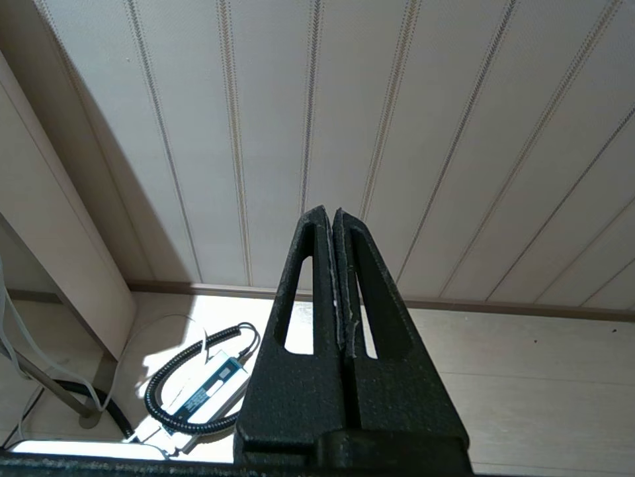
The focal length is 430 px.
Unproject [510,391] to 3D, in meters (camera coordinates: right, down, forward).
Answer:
(0.456, 0.362, 1.034)

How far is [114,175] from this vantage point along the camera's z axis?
2.657ft

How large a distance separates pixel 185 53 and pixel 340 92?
23.3 centimetres

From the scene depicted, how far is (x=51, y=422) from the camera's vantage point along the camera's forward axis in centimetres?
90.1

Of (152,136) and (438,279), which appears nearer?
(152,136)

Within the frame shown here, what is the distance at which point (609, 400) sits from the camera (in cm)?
103.8

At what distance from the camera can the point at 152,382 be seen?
966 millimetres

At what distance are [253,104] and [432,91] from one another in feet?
0.895

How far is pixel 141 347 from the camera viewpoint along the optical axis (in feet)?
3.438

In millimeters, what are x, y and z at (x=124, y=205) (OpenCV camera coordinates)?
(-407, -70, 880)

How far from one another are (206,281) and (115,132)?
19.29 inches

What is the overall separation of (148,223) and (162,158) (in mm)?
214

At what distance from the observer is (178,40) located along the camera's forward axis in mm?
591

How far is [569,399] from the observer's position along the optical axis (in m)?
1.033

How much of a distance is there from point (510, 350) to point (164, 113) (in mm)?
962

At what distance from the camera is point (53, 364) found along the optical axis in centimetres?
97.3

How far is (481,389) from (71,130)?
1.031 metres

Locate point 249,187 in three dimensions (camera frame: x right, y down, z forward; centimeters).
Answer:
(-13.1, -9.7, 82.5)

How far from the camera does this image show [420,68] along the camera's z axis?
0.618 m

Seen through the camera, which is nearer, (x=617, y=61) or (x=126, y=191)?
(x=617, y=61)

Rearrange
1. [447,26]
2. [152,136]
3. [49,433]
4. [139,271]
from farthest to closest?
[139,271] > [49,433] > [152,136] > [447,26]

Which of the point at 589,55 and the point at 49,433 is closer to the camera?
the point at 589,55

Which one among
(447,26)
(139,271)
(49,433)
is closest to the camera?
(447,26)
